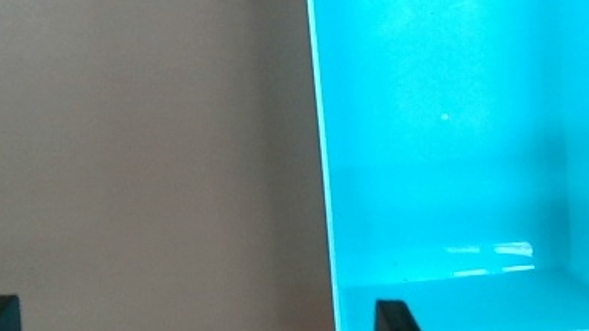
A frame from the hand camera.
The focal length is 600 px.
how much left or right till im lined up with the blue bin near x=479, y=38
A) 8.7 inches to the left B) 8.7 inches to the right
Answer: B)
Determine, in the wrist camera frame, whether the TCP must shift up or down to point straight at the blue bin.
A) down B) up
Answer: B)
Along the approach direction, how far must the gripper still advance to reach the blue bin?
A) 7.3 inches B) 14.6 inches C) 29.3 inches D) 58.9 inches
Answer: B)
